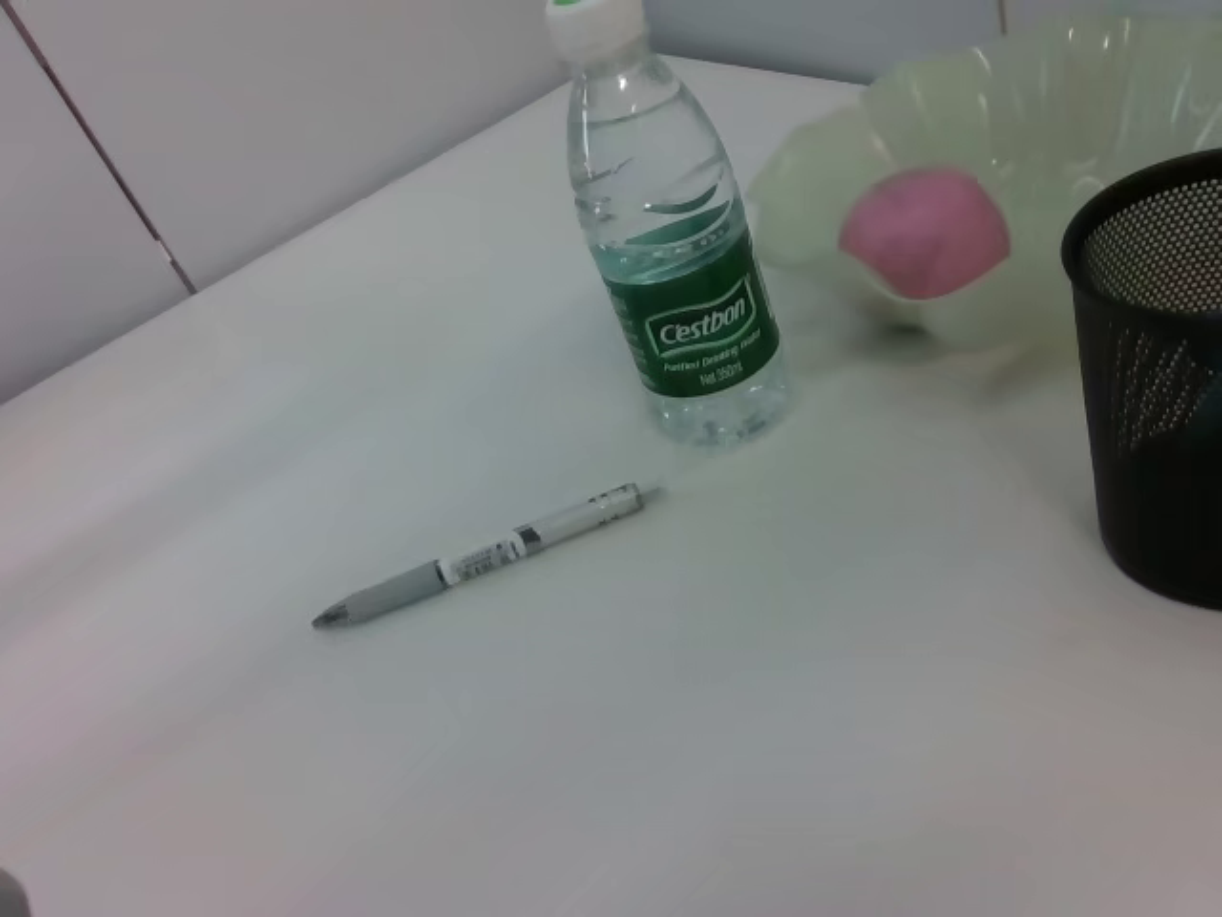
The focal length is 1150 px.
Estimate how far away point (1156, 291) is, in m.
0.349
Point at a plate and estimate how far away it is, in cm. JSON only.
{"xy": [1089, 134], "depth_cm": 53.4}
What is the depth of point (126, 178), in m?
0.767
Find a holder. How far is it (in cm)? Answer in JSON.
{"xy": [1156, 384], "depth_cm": 29.8}
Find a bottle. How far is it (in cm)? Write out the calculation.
Pixel: (678, 249)
Endpoints: (584, 240), (738, 189)
Size in pixels = √((738 − 584)² + (240 − 189)²) = 162 px
Actual size ≈ 6.0 cm
Depth = focal length × actual size ÷ size in pixels = 1150 × 6.0 ÷ 162 = 42.6 cm
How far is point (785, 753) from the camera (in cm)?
34.6
